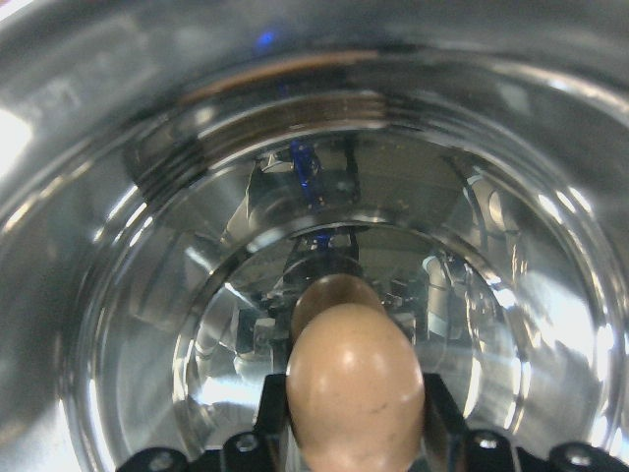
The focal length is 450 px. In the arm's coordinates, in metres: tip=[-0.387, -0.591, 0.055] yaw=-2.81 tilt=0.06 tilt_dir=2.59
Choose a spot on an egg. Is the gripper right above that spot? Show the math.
Egg: pixel (353, 378)
Where the gripper would land: (352, 400)
Gap right in the image: about -0.003 m
Gap up in the image: about 0.023 m
Image right, in the arm's axes = (cos(yaw), sin(yaw)) = (cos(-2.81), sin(-2.81)) = (-0.946, -0.326)
Image up, in the arm's axes = (-sin(yaw), cos(yaw)) = (0.326, -0.946)
Move = gap right * image right + gap up * image up = -0.003 * (-0.946, -0.326) + 0.023 * (0.326, -0.946) = (0.010, -0.021) m
Target = tip + move = (-0.387, -0.591) + (0.010, -0.021) = (-0.377, -0.612) m
Length of the move = sqrt(0.010^2 + (-0.021)^2) = 0.023 m
Lined up (within 0.02 m)? 0.023 >= 0.02, so no
